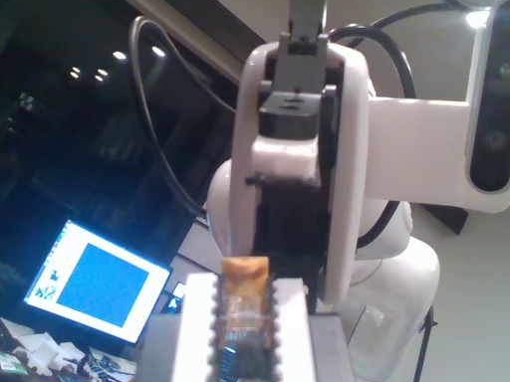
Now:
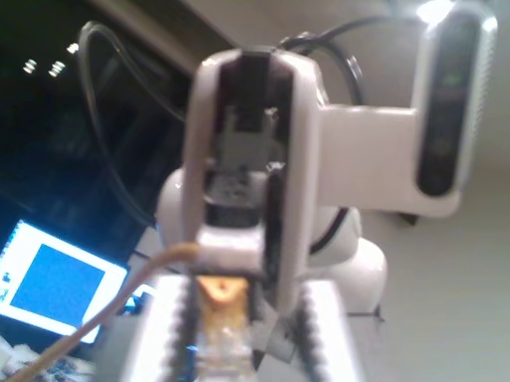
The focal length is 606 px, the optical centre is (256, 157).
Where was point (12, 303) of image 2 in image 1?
[59, 301]
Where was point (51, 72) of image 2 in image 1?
[97, 76]
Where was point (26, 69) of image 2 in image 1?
[72, 74]
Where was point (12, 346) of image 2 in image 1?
[58, 343]
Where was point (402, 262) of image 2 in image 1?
[446, 267]
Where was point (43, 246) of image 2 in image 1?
[89, 245]
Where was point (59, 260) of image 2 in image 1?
[104, 259]
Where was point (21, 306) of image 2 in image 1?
[67, 304]
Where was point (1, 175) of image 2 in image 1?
[48, 177]
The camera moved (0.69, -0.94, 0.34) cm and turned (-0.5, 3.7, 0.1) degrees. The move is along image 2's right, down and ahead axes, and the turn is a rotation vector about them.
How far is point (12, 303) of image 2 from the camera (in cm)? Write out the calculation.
In image 1: (59, 301)
Lens distortion: small
With the camera's turn undone = (59, 301) rotated by (0.5, -3.7, -0.1) degrees = (15, 299)
Disparity in y = 299 - 303 = -4 px, too small to triangulate
Estimated depth ≈ 178.7 cm
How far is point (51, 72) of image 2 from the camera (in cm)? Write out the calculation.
In image 1: (97, 76)
Lens distortion: small
With the camera's turn undone = (97, 76) rotated by (0.5, -3.7, -0.1) degrees = (54, 69)
Disparity in x = 54 - 51 = 3 px, too small to triangulate
Estimated depth ≈ 263.4 cm
